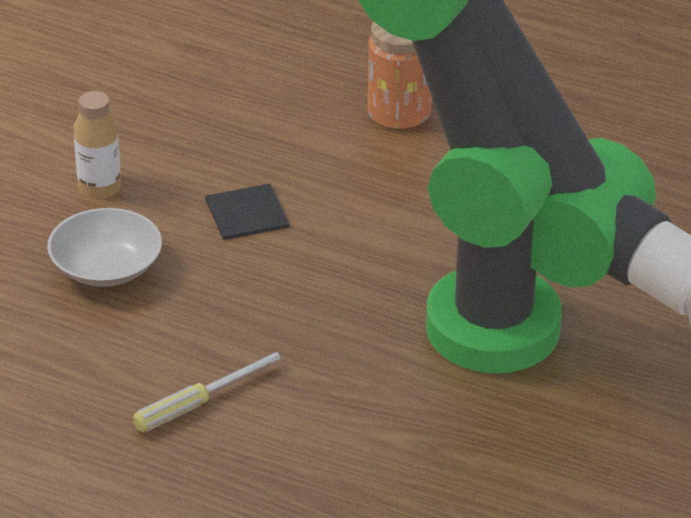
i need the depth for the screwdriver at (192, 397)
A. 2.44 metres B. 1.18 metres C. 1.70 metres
A
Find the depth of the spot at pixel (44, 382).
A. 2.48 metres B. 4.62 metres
A
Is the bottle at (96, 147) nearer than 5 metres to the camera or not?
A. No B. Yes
B
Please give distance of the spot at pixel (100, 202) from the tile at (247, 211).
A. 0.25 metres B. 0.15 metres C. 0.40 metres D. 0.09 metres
B
